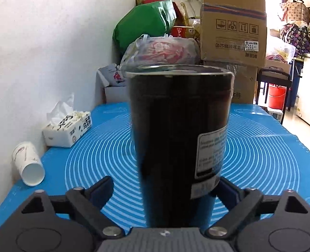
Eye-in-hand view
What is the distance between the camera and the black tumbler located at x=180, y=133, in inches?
3.3
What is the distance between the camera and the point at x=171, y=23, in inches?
37.9
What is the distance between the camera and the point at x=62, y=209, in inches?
3.3
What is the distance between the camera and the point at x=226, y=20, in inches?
21.9
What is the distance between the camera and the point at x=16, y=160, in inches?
11.2
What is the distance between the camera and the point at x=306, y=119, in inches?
63.2
